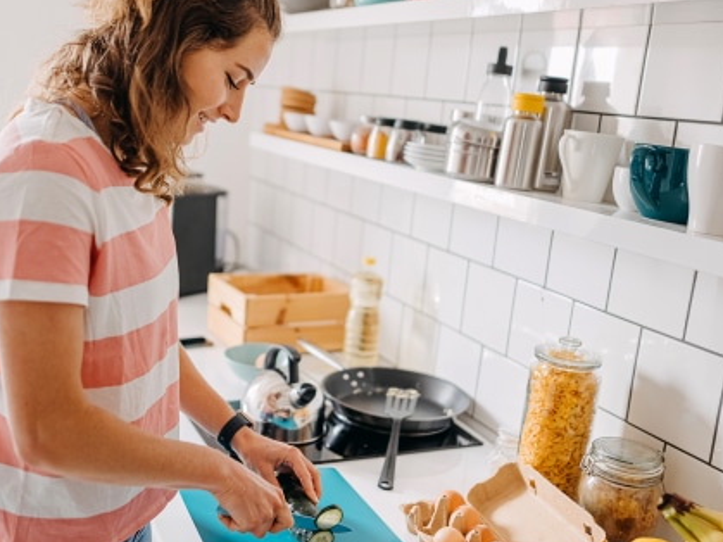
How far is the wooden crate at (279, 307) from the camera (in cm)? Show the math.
Endpoints: (207, 305), (348, 311)
Actual span: about 37.2 cm
Apparent span = sqrt((348 - 207)^2 + (311 - 305)^2) = 141 px
Focal length: about 790 px
Depth = focal length * actual span / apparent span = 790 * 37.2 / 141 = 208.4 cm
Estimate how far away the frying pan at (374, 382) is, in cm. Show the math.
Endpoints: (306, 352), (469, 395)
Actual span: about 37.1 cm
Apparent span = sqrt((469 - 306)^2 + (395 - 352)^2) = 169 px
Depth = focal length * actual span / apparent span = 790 * 37.1 / 169 = 173.4 cm
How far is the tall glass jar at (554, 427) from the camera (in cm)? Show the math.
Endpoints: (572, 337), (549, 481)
Actual span: about 24.6 cm
Apparent span = sqrt((572 - 549)^2 + (481 - 337)^2) = 146 px
Depth = focal length * actual span / apparent span = 790 * 24.6 / 146 = 133.1 cm
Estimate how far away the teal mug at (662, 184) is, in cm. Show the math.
Endpoints: (659, 145), (659, 221)
Actual span: about 10.2 cm
Apparent span = 221 - 145 = 76 px
Depth = focal length * actual span / apparent span = 790 * 10.2 / 76 = 106.0 cm
